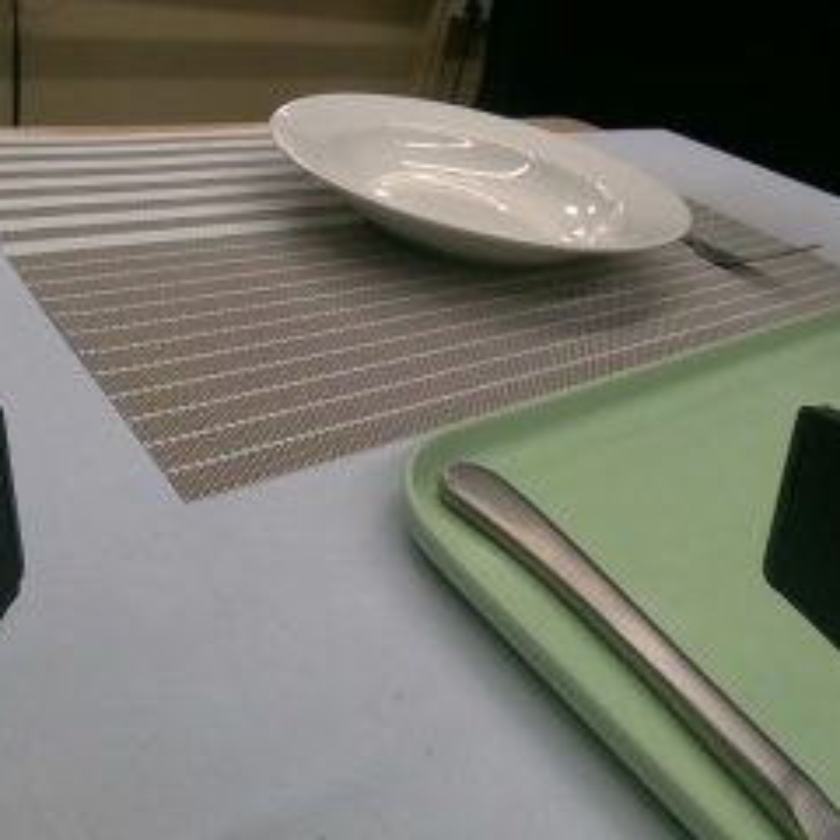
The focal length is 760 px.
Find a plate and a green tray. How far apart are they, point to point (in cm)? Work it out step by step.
Plate: at (477, 183), depth ≈ 44.3 cm
Green tray: at (642, 453), depth ≈ 25.1 cm
Gap across the image ≈ 15.0 cm
Depth gap = 44.3 − 25.1 = 19.2 cm
Distance = √(gap across the image² + depth gap²) = √(15.0² + 19.2²) = 24.4 cm
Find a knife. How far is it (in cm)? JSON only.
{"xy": [477, 495], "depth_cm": 20.8}
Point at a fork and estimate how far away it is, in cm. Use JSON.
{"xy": [726, 257], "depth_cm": 43.3}
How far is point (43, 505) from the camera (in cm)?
19.2
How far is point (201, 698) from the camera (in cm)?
15.7
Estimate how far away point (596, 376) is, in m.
0.29
